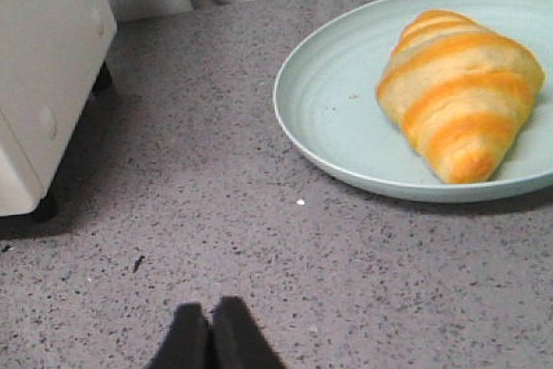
### Is the teal plate seen at (x=329, y=111) within a radius of 53cm around the gripper fingertips? Answer yes or no.
yes

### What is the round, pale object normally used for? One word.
Serving

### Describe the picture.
A croissant-shaped piece of bread sits on a pale green plate on a speckled grey countertop, with part of a white object at the left and dark gripper tips at the bottom.

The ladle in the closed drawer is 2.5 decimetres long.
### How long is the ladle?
The ladle is 2.5 decimetres long.

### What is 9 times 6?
Nine times six is 54.

### how far sideways is the bread seen at (x=459, y=92) from the tool tip
Answer in centimetres.
right: 12.2cm

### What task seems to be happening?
A gripper may be about to pick up the bread or has just placed it on the plate.

